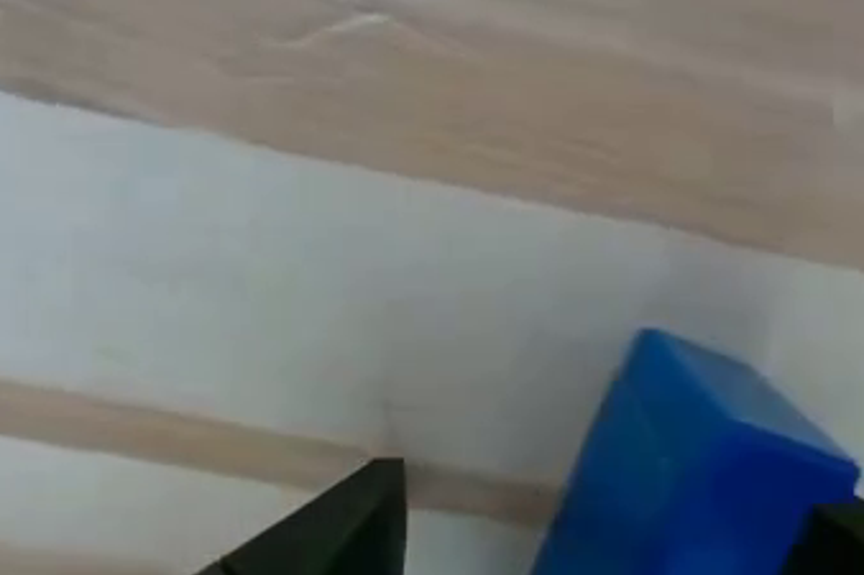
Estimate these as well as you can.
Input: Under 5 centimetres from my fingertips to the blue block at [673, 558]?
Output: Yes.
